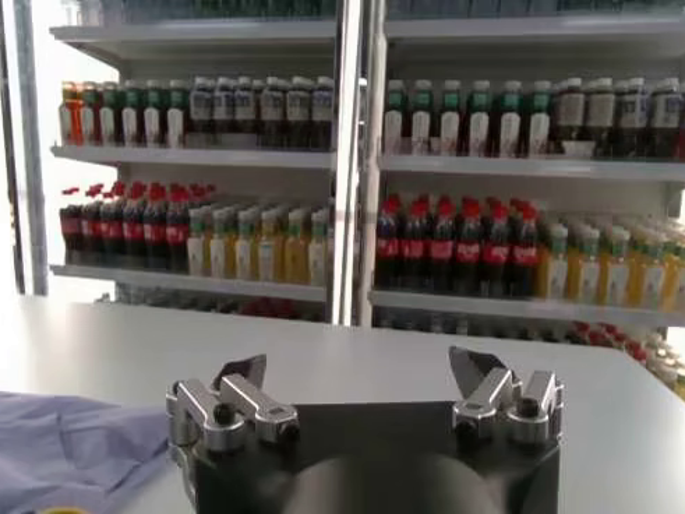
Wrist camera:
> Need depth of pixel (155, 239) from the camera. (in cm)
135.2 cm
